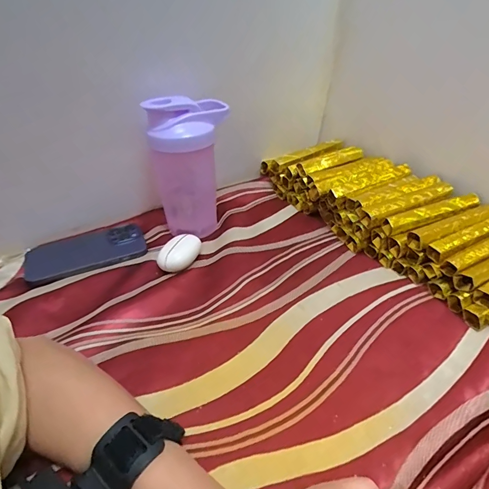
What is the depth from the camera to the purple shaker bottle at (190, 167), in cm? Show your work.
Edges: (188, 97), (173, 235)
True span across the view: about 18.8 cm
Apparent span = sqrt((188 - 173)^2 + (235 - 97)^2) = 139 px
Focal length: about 350 px
Distance = focal length * true span / apparent span = 350 * 18.8 / 139 = 47.3 cm
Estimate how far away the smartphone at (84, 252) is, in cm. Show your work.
Edges: (22, 271), (143, 235)
True span across the view: about 16.6 cm
Apparent span = sqrt((143 - 22)^2 + (271 - 235)^2) = 126 px
Distance = focal length * true span / apparent span = 350 * 16.6 / 126 = 46.1 cm
